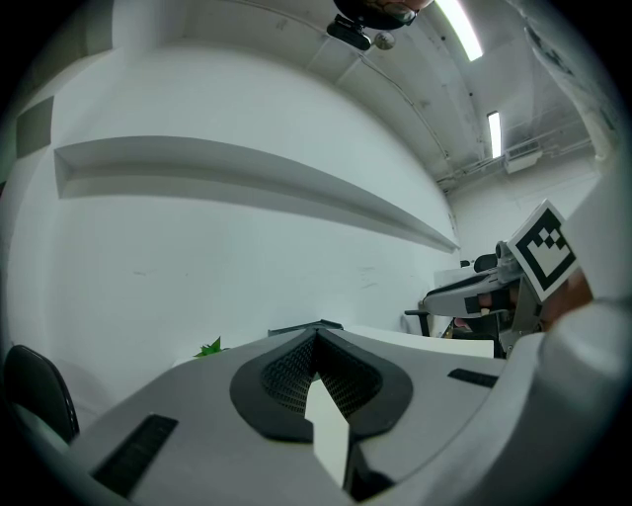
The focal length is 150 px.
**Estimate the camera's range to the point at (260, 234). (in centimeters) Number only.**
59.7

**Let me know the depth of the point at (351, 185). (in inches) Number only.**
29.5

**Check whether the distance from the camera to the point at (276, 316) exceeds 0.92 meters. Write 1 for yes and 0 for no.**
0

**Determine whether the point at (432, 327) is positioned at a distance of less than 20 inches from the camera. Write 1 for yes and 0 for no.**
0

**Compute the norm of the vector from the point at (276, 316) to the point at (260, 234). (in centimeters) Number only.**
34.1

